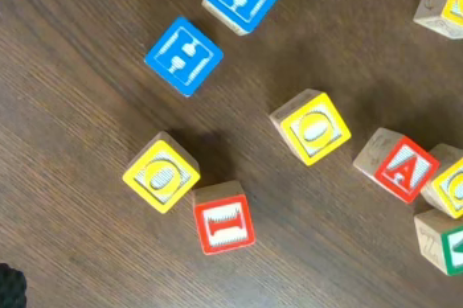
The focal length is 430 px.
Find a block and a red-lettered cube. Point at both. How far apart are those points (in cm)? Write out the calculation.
Block: at (163, 172), depth: about 22.9 cm
Red-lettered cube: at (392, 160), depth: about 24.3 cm
Gap across the image: about 12.7 cm
Depth gap = 24.3 - 22.9 = 1.4 cm
Straight-line distance = sqrt(gap across the image^2 + depth gap^2) = sqrt(12.7^2 + 1.4^2) = 12.8 cm
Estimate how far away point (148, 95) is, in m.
0.251
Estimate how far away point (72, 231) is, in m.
0.259
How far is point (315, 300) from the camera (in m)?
0.285
